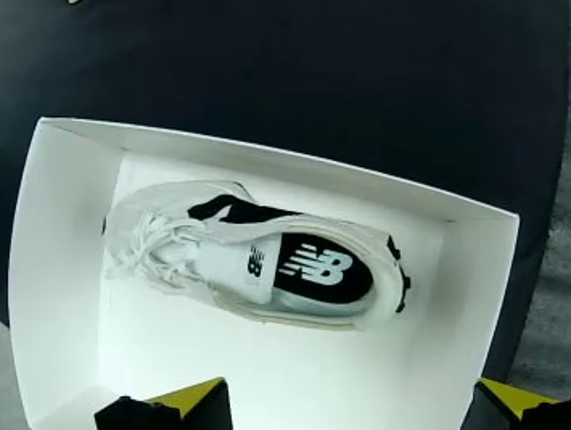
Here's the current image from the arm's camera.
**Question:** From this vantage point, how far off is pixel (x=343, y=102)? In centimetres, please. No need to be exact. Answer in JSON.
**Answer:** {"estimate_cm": 33}

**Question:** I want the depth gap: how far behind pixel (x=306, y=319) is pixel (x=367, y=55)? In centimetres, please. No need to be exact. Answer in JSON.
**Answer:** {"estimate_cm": 8}

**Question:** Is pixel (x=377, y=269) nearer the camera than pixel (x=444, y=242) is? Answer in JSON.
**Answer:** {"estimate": true}

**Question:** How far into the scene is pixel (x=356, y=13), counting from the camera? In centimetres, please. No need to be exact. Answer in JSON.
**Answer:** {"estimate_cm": 33}

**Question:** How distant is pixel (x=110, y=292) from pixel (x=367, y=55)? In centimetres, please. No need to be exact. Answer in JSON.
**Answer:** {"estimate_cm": 39}

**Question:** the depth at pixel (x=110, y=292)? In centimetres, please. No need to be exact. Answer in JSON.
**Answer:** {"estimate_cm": 37}

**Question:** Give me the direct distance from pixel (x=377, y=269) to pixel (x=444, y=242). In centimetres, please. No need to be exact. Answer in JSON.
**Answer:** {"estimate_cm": 11}

